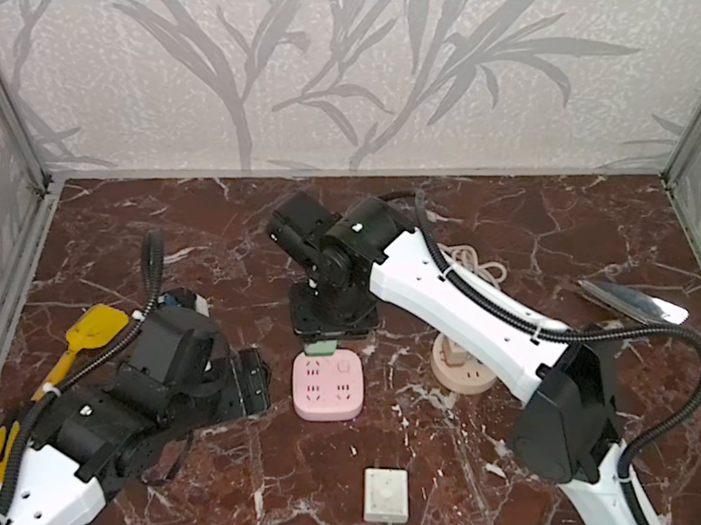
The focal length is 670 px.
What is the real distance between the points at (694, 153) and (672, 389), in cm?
47.4
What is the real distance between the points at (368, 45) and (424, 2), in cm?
11.2
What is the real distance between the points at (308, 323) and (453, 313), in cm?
23.2
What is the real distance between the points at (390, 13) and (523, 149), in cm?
39.3
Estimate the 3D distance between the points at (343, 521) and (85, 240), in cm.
63.9
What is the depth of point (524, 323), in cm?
57.1
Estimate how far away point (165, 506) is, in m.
0.86
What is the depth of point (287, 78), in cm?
112.7
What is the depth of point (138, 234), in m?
1.16
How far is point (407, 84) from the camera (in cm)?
114.0
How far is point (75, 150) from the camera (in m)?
1.24
